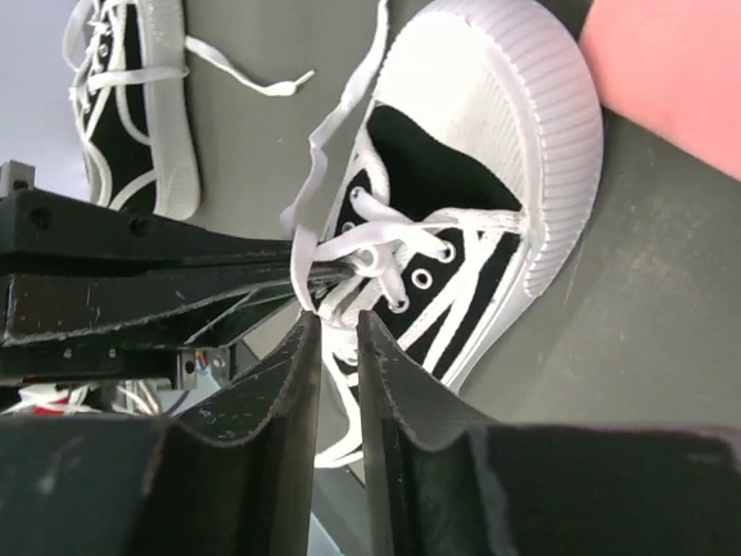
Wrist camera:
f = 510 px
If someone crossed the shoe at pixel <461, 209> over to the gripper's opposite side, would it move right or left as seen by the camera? left
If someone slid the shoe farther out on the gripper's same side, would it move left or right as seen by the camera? right
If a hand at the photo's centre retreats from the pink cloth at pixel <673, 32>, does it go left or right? left
